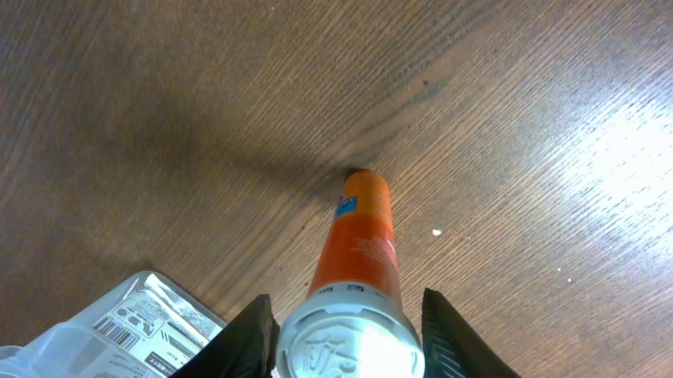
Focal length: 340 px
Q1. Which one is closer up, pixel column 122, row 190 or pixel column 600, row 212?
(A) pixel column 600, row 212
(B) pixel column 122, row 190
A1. A

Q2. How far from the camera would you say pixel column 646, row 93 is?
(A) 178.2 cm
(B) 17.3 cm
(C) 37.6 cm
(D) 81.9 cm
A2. B

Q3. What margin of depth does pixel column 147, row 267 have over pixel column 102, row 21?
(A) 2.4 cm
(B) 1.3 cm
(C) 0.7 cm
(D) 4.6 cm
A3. D

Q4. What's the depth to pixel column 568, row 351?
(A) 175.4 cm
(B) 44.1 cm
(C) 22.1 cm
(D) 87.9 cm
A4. C

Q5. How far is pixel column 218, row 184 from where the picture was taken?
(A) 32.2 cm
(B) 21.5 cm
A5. B

